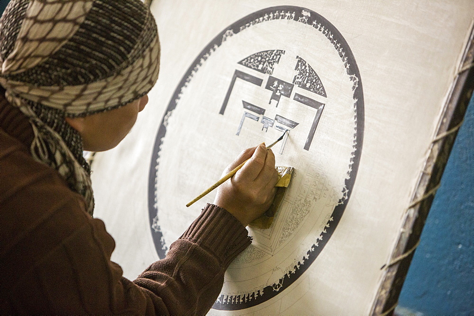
the paintbrush @ (x=230, y=174) actual length: 18.7 centimetres
the paintbrush @ (x=230, y=174)_width: 0.8 centimetres
the ribbed sweater cuff @ (x=219, y=233) width, estimated: 8.4 centimetres
the paintbrush @ (x=230, y=174) camera range: 90.4 centimetres
